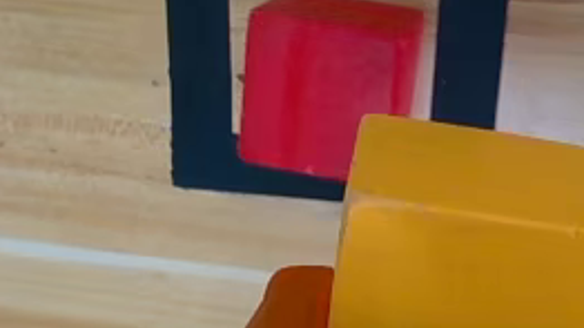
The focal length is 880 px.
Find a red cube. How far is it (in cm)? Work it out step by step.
Position in the image: (331, 59)
Edge pixels: (245, 71), (410, 99)
Size in pixels = √((410 - 245)² + (99 - 71)²) = 167 px
True size ≈ 4.2 cm
Distance from the camera = focal length × true size / size in pixels = 880 × 4.2 / 167 = 22.1 cm
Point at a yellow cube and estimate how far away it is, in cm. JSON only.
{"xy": [495, 248], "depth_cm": 11.5}
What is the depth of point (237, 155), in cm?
27.7
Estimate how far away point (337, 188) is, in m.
0.276
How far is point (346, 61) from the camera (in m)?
0.215
